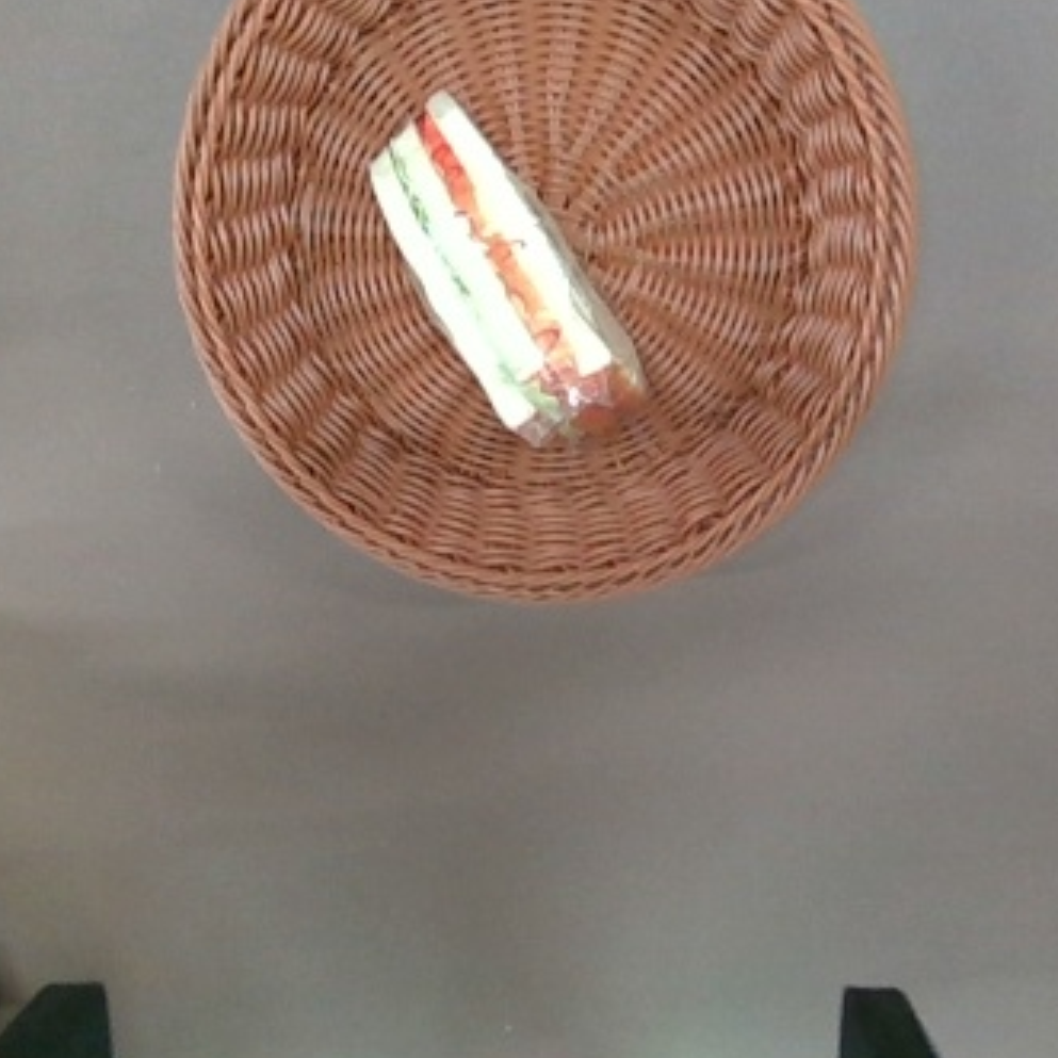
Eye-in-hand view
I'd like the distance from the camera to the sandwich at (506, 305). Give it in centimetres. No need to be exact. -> 45
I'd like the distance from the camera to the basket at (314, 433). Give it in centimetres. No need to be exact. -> 54
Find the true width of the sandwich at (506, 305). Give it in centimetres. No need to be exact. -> 5
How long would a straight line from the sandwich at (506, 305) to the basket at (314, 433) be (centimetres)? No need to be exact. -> 13
